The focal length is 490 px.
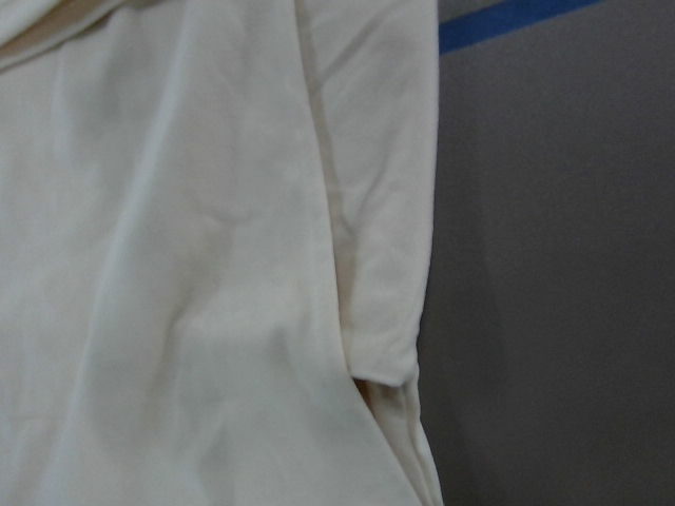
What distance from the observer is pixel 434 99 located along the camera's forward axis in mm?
162

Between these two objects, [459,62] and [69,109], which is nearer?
[459,62]

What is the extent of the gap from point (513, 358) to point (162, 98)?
152 mm

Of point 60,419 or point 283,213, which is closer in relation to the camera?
point 283,213

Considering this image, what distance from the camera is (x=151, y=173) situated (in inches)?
6.96

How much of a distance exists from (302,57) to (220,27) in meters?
0.033

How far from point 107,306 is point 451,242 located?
0.130m

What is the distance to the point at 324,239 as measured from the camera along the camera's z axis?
169 millimetres

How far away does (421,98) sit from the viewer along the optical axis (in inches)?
6.41

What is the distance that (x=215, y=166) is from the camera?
17.5 cm

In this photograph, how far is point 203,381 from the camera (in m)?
0.179

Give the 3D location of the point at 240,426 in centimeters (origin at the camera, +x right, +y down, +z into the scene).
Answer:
(-3.5, 6.3, 17.7)

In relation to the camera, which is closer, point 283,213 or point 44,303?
point 283,213

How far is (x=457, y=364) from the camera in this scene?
0.162 metres

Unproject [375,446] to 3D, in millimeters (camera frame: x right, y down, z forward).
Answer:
(13, 67, 167)

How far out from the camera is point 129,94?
7.18 inches

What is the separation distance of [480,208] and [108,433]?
6.42 inches

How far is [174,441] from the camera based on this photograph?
0.598 ft

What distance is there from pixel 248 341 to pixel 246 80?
0.092 meters

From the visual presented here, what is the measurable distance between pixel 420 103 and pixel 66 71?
137 mm

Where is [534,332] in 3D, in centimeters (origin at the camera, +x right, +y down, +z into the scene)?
(6.3, 2.6, 15.6)
